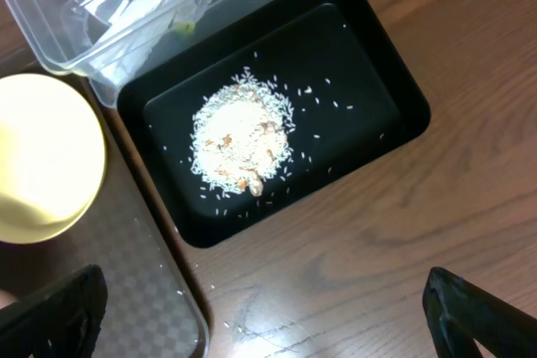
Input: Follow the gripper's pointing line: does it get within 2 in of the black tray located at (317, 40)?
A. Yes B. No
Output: B
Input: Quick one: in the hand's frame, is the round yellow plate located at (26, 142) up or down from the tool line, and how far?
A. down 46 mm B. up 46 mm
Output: A
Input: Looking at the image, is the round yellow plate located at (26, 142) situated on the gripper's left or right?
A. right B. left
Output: B
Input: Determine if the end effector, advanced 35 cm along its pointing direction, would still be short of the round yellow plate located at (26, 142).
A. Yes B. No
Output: B
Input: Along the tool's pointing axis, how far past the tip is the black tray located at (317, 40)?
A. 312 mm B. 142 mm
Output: A
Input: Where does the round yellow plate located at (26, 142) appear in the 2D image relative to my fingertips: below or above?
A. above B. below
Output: A
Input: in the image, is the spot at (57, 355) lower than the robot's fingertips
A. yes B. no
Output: A
